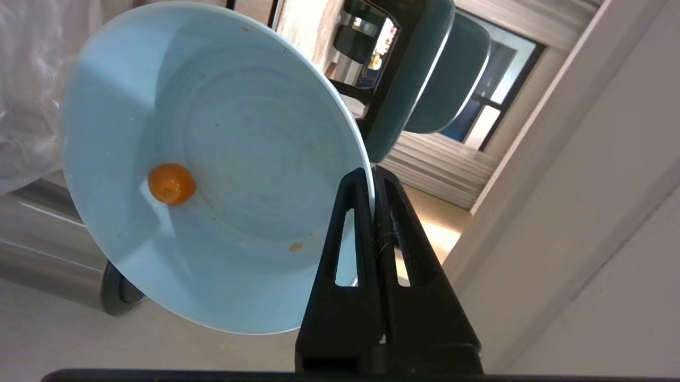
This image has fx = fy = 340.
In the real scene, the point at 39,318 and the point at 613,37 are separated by nine hundred thirty-one millimetres, point to point.
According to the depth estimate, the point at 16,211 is three hundred eighty-four millimetres from the camera.
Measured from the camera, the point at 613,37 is four hundred ninety-six millimetres away.
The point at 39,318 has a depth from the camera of four hundred ninety millimetres.
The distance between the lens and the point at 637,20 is four hundred sixty-five millimetres.
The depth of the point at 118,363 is four hundred seventy-seven millimetres.
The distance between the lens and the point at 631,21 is four hundred seventy-five millimetres.
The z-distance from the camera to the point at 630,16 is four hundred eighty-one millimetres.
